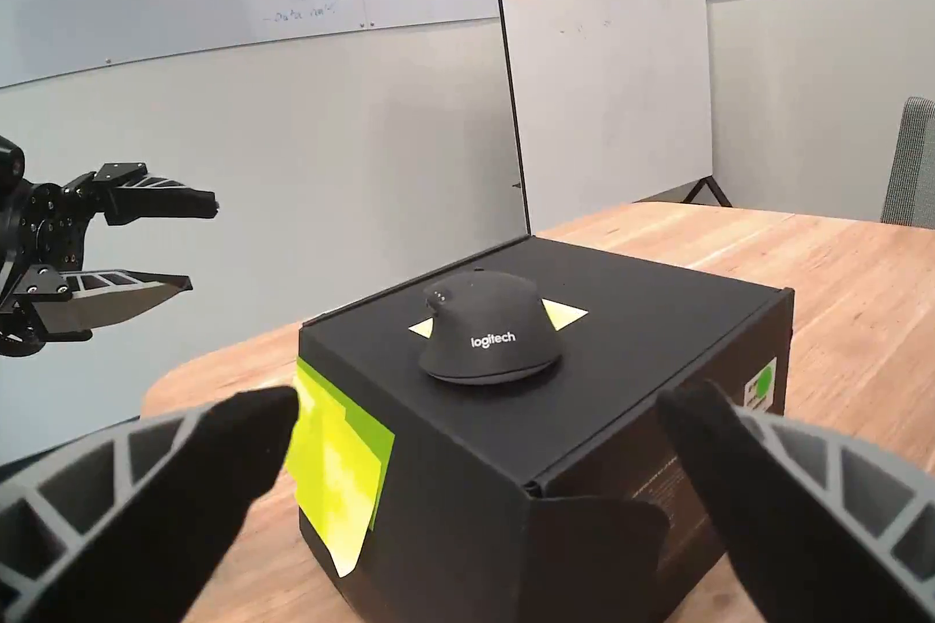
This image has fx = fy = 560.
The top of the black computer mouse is 194 millimetres above the table.
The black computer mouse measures 62 millimetres across.
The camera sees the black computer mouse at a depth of 258 millimetres.
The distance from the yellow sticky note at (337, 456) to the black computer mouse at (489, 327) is 130 millimetres.
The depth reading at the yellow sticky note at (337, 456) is 311 millimetres.
